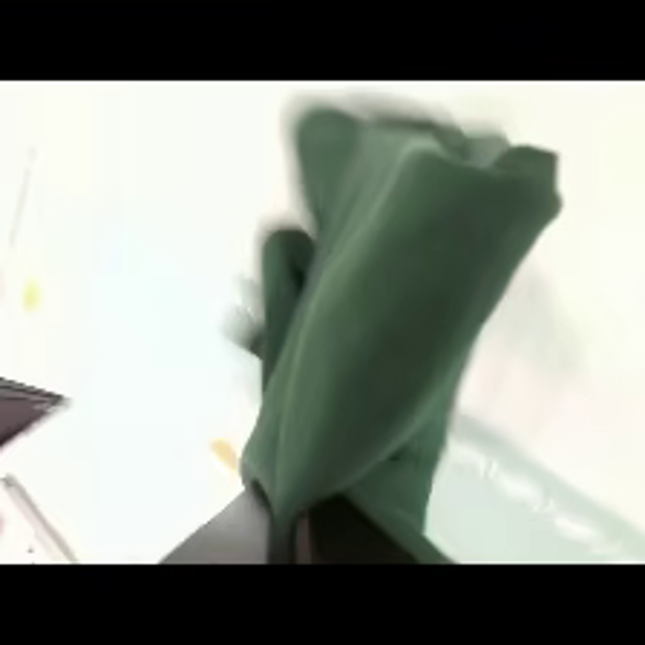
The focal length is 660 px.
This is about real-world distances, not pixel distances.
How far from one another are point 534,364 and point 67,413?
0.48 meters

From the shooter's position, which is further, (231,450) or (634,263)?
(231,450)

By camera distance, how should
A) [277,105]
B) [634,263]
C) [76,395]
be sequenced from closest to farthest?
[634,263], [277,105], [76,395]

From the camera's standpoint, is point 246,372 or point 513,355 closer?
point 513,355

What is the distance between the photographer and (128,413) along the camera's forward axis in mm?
589

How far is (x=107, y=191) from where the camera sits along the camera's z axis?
0.61 meters

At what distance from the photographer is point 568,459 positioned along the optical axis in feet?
1.08

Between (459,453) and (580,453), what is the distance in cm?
6.5

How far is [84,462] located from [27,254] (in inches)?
9.67

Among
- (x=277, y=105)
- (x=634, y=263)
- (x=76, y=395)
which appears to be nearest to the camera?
(x=634, y=263)

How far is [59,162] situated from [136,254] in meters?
0.17

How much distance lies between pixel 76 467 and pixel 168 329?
7.75 inches

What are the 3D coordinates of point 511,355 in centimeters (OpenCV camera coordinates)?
(12.1, -0.1, 34.6)

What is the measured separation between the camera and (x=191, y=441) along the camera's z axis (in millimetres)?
532

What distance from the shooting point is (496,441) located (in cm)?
35.4

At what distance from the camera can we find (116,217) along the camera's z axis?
23.70 inches

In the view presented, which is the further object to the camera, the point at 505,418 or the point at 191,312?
the point at 191,312

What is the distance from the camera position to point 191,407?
0.53 meters

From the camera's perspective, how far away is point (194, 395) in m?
0.53

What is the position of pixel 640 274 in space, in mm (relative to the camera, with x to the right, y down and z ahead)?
(162, -38, 298)

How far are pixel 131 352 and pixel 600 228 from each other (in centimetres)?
40.2

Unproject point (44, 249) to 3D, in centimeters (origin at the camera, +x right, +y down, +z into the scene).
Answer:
(-24.8, -11.5, 69.5)

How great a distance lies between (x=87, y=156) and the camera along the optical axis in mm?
633
